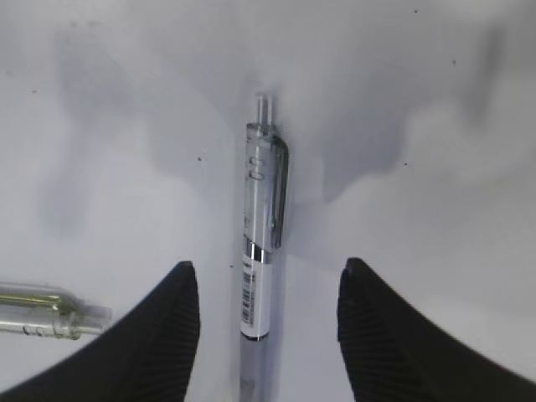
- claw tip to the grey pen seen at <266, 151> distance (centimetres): 4.6
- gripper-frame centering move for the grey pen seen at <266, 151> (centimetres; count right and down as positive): (0.1, -2.4)
